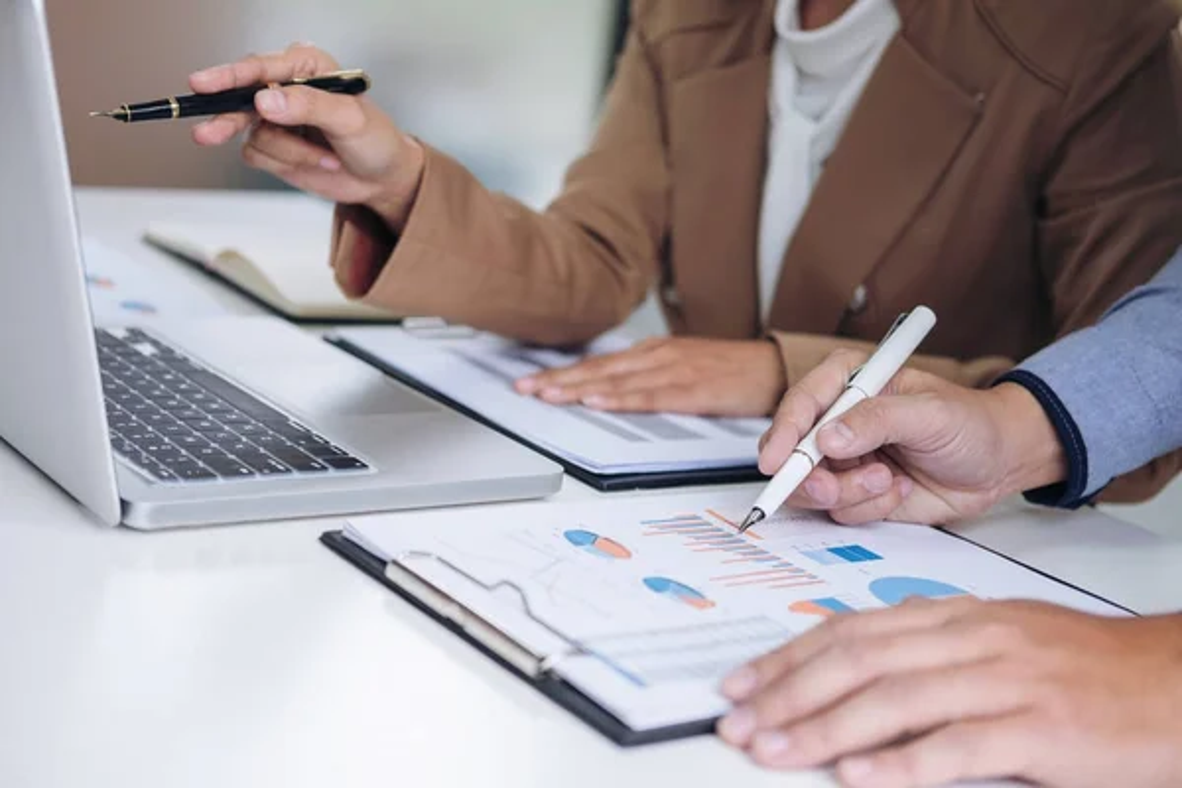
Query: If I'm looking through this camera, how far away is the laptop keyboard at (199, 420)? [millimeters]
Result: I'd say 1095 millimeters.
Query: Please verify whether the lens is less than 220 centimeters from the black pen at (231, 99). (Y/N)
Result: Y
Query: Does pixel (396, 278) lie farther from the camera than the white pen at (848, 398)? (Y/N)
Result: Y
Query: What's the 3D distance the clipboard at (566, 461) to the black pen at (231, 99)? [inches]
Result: About 9 inches.
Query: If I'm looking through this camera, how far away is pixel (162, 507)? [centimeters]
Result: 98 centimeters.
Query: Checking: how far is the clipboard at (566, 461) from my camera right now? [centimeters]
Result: Roughly 113 centimeters from the viewpoint.
